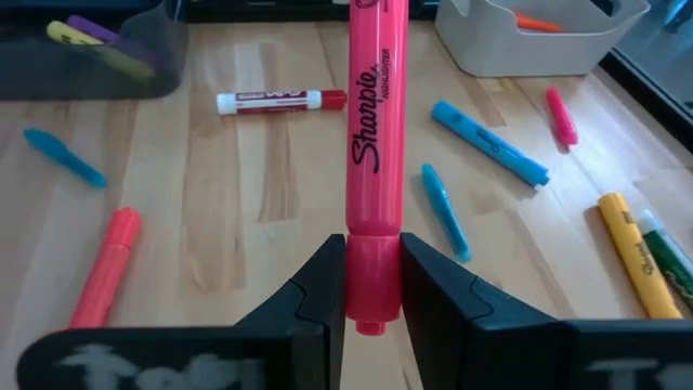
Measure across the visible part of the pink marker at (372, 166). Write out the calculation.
Actual span ≈ 1.6 cm
Edge pixels: (347, 166), (402, 167)
Apparent span = √((402 − 347)² + (167 − 166)²) = 55 px
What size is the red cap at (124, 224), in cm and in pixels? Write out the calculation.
Actual span ≈ 2.5 cm
Edge pixels: (118, 243), (130, 208)
Apparent span = √((130 − 118)² + (243 − 208)²) = 37 px
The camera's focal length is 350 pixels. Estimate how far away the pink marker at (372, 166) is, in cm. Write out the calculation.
Depth = focal length × actual span ÷ apparent span = 350 × 1.6 ÷ 55 = 10.2 cm
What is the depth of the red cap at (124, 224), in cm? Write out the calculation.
Depth = focal length × actual span ÷ apparent span = 350 × 2.5 ÷ 37 = 23.6 cm
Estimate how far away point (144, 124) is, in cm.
30.8
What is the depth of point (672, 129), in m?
0.376
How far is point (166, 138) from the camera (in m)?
0.301
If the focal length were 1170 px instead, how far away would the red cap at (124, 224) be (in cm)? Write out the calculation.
Depth = focal length × actual span ÷ apparent span = 1170 × 2.5 ÷ 37 = 79.1 cm
